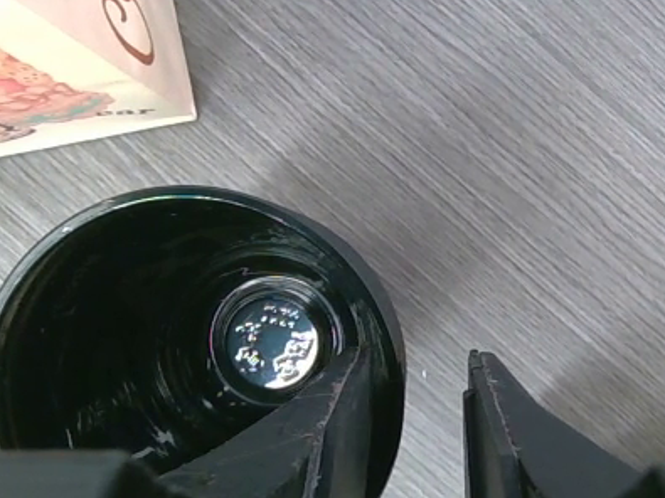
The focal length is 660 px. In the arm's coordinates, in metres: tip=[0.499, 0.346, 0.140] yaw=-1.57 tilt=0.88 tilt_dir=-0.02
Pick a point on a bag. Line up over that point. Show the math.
Bag: at (36, 39)
Going straight down, the gripper lands at: (416, 332)
Gap right in the image ≈ -0.098 m
Gap up in the image ≈ 0.080 m
Image right, in the arm's axes = (cos(yaw), sin(yaw)) = (cos(-1.57), sin(-1.57)) = (0.001, -1.000)
Image up, in the arm's axes = (-sin(yaw), cos(yaw)) = (1.000, 0.001)
Move = gap right * image right + gap up * image up = -0.098 * (0.001, -1.000) + 0.080 * (1.000, 0.001) = (0.080, 0.098) m
Goal = tip + move = (0.499, 0.346) + (0.080, 0.098) = (0.579, 0.444) m
Length of the move = sqrt(0.080^2 + 0.098^2) = 0.127 m
Lined up before the move (within 0.02 m)? 0.127 >= 0.02, so no
